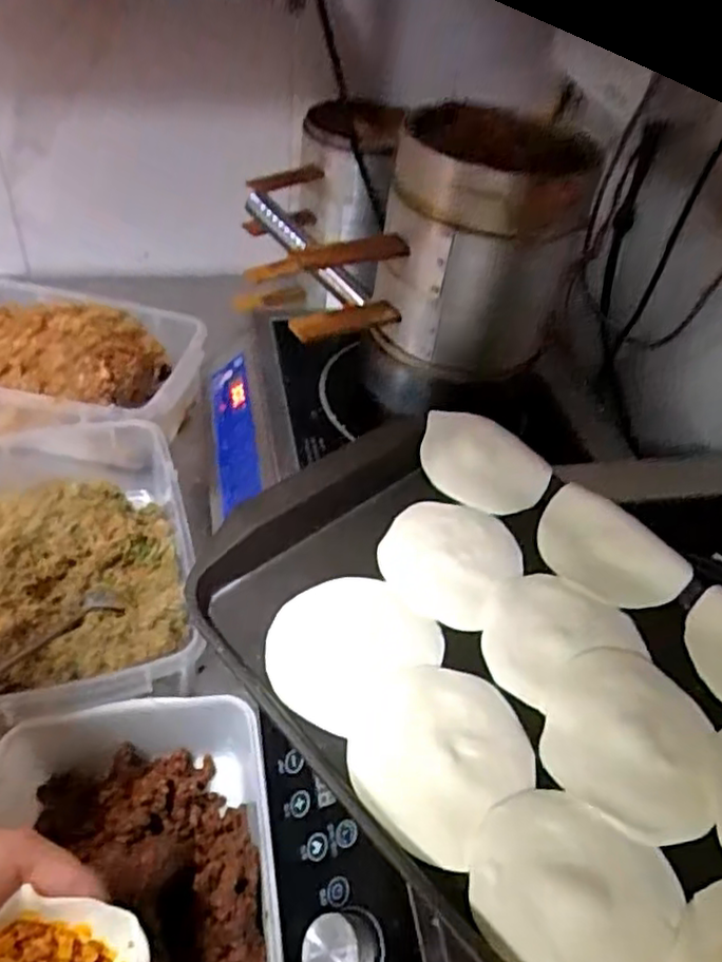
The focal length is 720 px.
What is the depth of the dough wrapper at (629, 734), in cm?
44.0
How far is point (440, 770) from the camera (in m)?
0.420
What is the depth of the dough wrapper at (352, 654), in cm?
46.3
